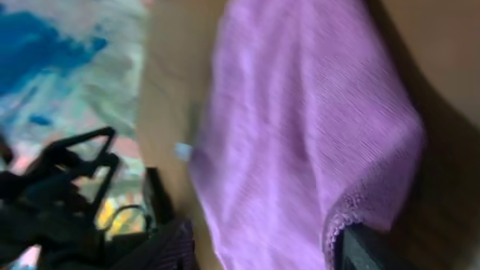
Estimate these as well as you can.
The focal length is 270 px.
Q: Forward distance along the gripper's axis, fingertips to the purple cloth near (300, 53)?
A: I'd say 11.1 centimetres.
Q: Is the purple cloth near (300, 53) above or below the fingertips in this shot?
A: In the shot, the purple cloth near (300, 53) is above the fingertips.
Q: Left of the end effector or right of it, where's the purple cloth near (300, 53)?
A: Right, judging by the image.
